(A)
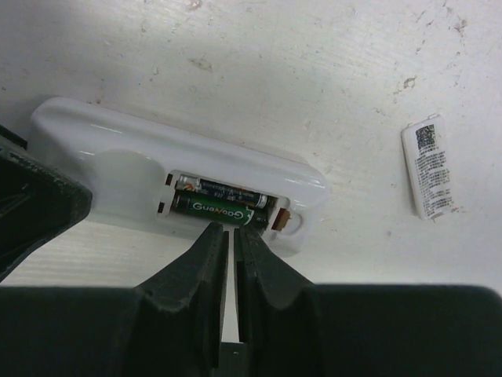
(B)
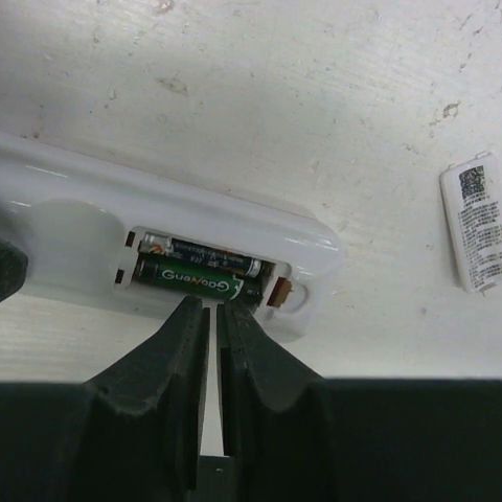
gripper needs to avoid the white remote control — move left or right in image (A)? right
